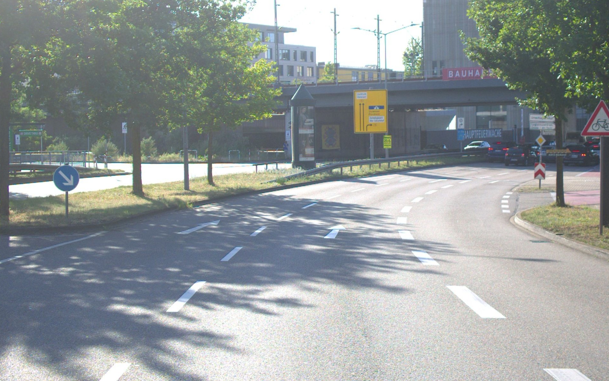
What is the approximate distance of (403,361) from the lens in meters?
8.79

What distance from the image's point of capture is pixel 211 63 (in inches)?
1487

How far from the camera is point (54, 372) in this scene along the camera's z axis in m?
8.12

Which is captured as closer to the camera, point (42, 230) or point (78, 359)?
point (78, 359)

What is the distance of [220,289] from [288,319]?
2639mm

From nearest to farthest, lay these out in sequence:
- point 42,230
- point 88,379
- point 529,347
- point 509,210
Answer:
point 88,379 → point 529,347 → point 42,230 → point 509,210

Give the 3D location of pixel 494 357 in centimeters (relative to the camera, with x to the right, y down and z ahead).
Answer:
(155, 136, 894)

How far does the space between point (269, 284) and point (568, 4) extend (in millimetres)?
14046

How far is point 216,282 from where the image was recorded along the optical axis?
14.4 meters

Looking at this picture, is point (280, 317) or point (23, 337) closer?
point (23, 337)

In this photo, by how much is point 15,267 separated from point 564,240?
40.9ft

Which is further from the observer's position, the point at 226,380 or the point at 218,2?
the point at 218,2

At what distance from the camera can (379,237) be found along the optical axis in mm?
23972

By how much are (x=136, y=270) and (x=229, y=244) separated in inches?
206

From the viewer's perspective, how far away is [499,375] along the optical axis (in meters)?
8.20

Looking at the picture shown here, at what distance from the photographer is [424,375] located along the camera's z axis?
821 centimetres

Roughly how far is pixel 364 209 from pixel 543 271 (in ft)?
60.9

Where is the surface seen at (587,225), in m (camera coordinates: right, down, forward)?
(6.47, 0.79, 25.01)

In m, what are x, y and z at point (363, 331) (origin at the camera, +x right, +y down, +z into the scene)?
(0.56, 1.33, 10.44)

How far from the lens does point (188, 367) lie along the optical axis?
846 centimetres

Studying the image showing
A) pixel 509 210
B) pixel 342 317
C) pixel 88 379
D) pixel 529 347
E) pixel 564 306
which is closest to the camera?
pixel 88 379

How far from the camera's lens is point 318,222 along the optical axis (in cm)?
2862

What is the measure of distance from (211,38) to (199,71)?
5.28 feet
